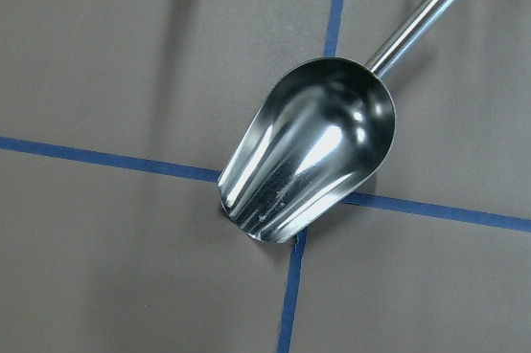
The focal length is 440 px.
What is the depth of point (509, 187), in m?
0.35
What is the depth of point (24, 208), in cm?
36.0
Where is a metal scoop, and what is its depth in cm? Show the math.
Position in the image: (309, 165)
Endpoints: (291, 71), (392, 138)
Span in the image = √((392 − 291)² + (138 − 71)²) = 121 px
True span ≈ 8.9 cm
Distance = focal length × true span ÷ span in the image = 440 × 8.9 ÷ 121 = 32.4 cm
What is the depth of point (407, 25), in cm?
32.1
